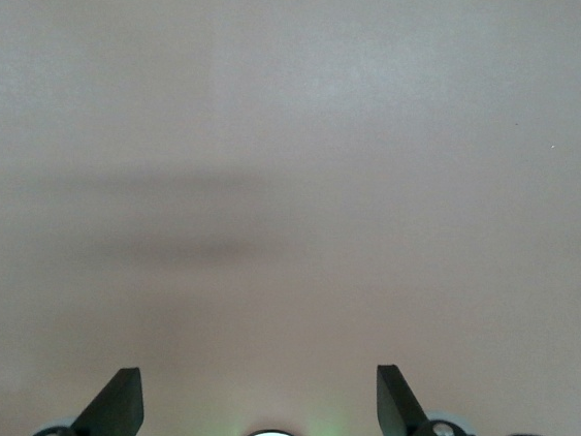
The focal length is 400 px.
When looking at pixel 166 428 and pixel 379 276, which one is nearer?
pixel 379 276

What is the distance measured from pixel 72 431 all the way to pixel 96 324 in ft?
2.109

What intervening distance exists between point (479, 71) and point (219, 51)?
36.9cm

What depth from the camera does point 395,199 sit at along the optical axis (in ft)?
2.019

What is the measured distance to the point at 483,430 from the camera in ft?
2.371

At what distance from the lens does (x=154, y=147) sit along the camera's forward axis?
596 millimetres

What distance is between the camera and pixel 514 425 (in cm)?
71.9

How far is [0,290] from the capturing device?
65.5 cm

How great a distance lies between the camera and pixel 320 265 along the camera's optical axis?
0.642 m

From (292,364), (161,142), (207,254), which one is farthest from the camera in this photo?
(292,364)

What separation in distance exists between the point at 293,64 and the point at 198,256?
325 mm

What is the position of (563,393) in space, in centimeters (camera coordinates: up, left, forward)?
(-31.1, -48.6, 70.1)

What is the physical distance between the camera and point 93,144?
59.5 centimetres

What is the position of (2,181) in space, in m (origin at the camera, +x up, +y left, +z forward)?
(0.057, 0.446, 0.609)

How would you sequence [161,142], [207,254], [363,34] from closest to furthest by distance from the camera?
[363,34] < [161,142] < [207,254]

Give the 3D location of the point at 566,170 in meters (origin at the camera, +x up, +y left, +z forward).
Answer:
(0.071, -0.416, 0.603)

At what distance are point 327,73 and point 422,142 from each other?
0.171m

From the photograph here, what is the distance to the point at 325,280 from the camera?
0.648m

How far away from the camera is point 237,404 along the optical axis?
71.0 cm

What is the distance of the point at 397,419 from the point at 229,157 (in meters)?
0.519

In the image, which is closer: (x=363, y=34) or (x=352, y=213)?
(x=363, y=34)

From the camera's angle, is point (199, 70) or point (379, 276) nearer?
point (199, 70)

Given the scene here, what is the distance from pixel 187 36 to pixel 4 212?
0.398 metres
